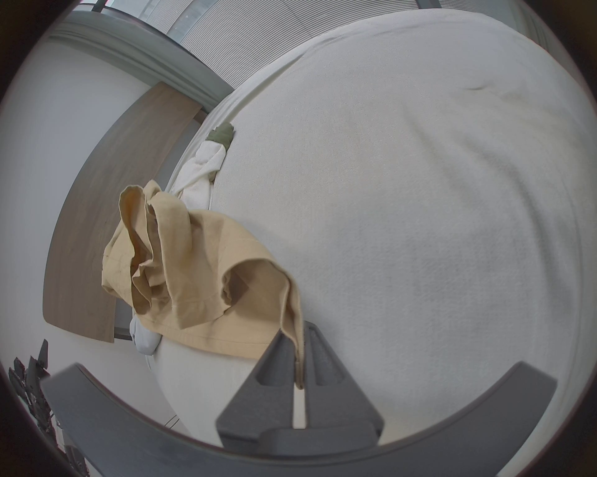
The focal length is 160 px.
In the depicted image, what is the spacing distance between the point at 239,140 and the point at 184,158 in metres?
0.587

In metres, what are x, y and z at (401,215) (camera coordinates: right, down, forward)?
(0.061, -0.014, 0.085)

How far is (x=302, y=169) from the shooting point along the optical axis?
5.67 inches

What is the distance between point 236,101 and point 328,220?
0.673m

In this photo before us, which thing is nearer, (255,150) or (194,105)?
(255,150)

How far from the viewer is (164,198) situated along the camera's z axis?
0.413 ft

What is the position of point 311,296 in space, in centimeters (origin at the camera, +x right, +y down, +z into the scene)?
(0.9, 3.8, 10.3)

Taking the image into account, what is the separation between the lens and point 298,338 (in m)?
0.071

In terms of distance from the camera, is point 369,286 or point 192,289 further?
point 192,289

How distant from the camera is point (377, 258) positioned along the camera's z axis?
0.087 metres

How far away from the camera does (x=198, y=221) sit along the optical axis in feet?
0.436

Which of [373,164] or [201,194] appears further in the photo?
[201,194]

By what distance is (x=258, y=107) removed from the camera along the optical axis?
0.281m

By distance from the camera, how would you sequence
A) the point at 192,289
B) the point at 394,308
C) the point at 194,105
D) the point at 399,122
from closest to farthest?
the point at 394,308, the point at 399,122, the point at 192,289, the point at 194,105

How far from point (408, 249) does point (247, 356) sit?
136 mm

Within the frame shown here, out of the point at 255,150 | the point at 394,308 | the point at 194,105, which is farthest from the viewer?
the point at 194,105

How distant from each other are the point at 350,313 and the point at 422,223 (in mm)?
66

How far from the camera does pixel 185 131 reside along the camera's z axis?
78.1cm

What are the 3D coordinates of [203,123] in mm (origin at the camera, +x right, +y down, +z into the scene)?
(-588, -727, 782)

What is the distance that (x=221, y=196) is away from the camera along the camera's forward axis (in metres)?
0.224

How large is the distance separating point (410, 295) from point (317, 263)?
60 mm

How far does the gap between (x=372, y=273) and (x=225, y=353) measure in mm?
141

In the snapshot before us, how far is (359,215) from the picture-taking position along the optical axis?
0.100 meters
